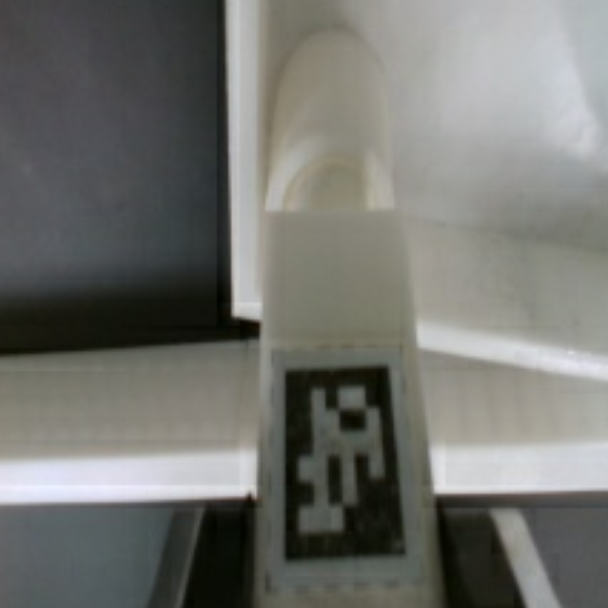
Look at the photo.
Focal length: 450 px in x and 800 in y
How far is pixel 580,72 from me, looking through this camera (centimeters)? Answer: About 12.3 cm
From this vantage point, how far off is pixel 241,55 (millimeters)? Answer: About 95 mm
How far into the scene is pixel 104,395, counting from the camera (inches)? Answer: About 7.2 in
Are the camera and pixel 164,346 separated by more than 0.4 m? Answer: Nope
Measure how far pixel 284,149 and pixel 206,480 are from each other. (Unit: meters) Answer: About 0.093 m
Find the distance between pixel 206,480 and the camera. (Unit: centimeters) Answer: About 17.6 cm
